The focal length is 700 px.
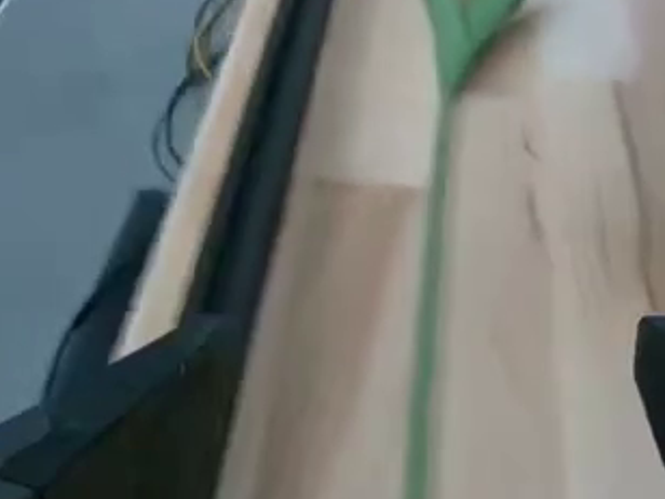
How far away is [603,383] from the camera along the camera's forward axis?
0.209 meters

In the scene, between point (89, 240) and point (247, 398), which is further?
point (89, 240)

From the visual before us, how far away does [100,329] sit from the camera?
60.1 centimetres

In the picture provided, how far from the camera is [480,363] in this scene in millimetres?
216

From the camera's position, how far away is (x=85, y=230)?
1393mm

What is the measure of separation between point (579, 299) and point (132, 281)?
478 millimetres

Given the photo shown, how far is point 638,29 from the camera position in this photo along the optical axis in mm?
310

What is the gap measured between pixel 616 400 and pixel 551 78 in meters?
0.147

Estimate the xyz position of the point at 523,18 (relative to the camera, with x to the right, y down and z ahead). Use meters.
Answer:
(0.090, -0.109, 0.319)

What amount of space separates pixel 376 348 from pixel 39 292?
48.15 inches

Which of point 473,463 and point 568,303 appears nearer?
point 473,463

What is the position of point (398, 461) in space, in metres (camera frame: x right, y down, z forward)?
(0.019, 0.060, 0.200)

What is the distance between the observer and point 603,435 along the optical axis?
0.655 ft

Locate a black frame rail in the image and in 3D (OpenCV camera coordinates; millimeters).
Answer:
(292, 65), at (-16, -77, 293)

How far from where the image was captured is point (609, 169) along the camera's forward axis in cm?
26.0

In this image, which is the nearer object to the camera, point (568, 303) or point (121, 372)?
point (121, 372)

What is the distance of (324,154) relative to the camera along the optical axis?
0.273 meters

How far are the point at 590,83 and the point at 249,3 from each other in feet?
0.511
